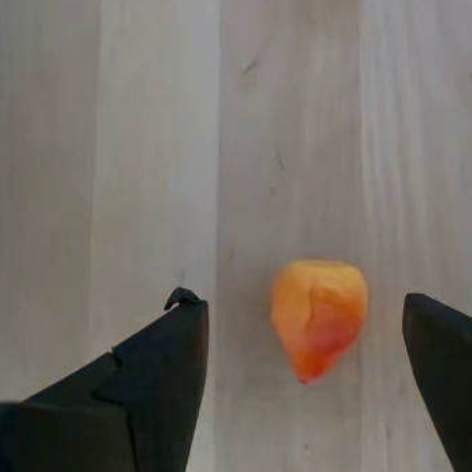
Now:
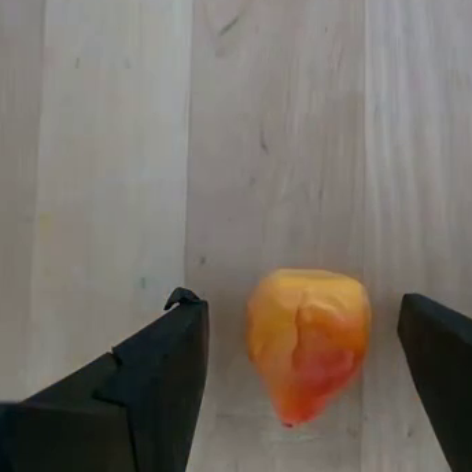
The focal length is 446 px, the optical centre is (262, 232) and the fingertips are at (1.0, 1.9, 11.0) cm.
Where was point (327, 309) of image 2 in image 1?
[333, 289]
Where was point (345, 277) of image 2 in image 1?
[346, 265]
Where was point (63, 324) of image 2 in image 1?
[116, 310]
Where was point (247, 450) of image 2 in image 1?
[270, 404]
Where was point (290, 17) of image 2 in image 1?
[299, 59]
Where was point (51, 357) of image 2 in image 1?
[103, 338]
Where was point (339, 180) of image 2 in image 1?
[341, 190]
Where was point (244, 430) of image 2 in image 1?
[267, 387]
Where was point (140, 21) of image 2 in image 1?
[178, 62]
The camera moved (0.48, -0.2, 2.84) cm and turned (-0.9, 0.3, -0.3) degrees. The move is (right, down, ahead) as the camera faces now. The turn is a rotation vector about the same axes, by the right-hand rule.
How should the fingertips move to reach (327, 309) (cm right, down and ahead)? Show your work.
Match in image 1: (333, 289)
Lens distortion: small
Corrected for the turn = (333, 289) rotated by (0.9, -0.3, 0.3) degrees = (330, 282)
Shift in y = 282 − 309 = -27 px
Pixels from centre = 282 − 232 = 50 px
Depth = (focal length × move down − pixels from centre × move ahead) ÷ shift = (446 × (-0.2) − 50 × 2.84) ÷ (-27) = (-89.2 − 142) ÷ (-27) = -231.2 ÷ (-27) = 8.6 cm
Right of the camera = (x − centre x) × depth ÷ focal length = (327 − 262) × 8.6 ÷ 446 = 1.3 cm
Down from the camera = (y − centre y) × depth ÷ focal length = (309 − 232) × 8.6 ÷ 446 = 1.5 cm
From the fingertips = (right, down, depth) − fingertips = (1.3, 1.5, 8.6) − (1.0, 1.9, 11.0) = (0.3, -0.4, -2.4) cm
Between the fingers? maybe
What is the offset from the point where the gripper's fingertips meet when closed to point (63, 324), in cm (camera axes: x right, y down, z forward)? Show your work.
Match in image 1: (116, 310)
Lens distortion: small
Corrected for the turn = (116, 310) rotated by (0.9, -0.3, 0.3) degrees = (113, 302)
Shift in x = 113 − 63 = 50 px
Pixels from centre = 113 − 262 = -149 px
Depth = (focal length × move right − pixels from centre × move ahead) ÷ shift = (446 × 0.48 − (-149) × 2.84) ÷ 50 = (214.08 − (-423.16)) ÷ 50 = 637.24 ÷ 50 = 12.7 cm
Right of the camera = (x − centre x) × depth ÷ focal length = (63 − 262) × 12.7 ÷ 446 = -5.7 cm
Down from the camera = (y − centre y) × depth ÷ focal length = (324 − 232) × 12.7 ÷ 446 = 2.6 cm
From the fingertips = (right, down, depth) − fingertips = (-5.7, 2.6, 12.7) − (1.0, 1.9, 11.0) = (-6.7, 0.7, 1.7) cm
Between the fingers? no
